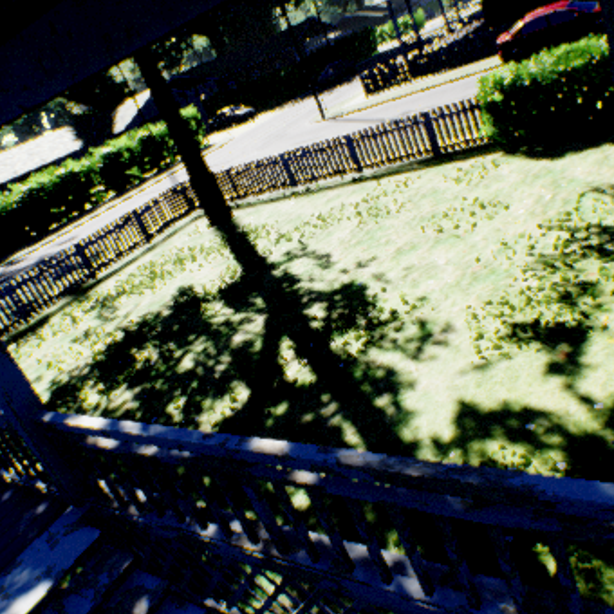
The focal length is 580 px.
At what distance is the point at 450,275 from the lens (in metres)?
9.09

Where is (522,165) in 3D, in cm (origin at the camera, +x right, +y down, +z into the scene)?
(463, -308, 1233)

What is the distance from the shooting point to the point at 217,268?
561 inches

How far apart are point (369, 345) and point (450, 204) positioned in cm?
501

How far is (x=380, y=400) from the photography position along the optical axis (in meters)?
6.96

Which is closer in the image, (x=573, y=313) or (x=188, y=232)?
(x=573, y=313)

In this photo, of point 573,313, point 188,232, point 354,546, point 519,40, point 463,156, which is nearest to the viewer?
point 354,546

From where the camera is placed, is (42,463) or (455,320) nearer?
(42,463)

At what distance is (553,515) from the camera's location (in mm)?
2495

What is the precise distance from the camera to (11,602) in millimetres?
4575

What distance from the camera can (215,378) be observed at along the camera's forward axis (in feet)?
29.6

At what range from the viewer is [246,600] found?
4.76m

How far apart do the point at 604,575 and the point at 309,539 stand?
7.08 ft

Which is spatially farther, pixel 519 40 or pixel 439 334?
pixel 519 40

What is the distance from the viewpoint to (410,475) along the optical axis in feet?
8.93

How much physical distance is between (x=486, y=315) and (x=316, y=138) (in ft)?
67.9

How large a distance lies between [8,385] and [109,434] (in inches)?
47.9

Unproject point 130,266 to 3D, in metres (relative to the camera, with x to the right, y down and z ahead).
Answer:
(-5.55, -1.32, 18.04)

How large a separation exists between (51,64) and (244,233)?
1346 cm

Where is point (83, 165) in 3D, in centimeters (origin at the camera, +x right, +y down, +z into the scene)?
(-1399, -894, 3547)

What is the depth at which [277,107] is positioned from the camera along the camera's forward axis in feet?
170

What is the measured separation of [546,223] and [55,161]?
4918 centimetres

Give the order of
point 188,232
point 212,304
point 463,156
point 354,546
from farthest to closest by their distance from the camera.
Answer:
point 188,232
point 463,156
point 212,304
point 354,546
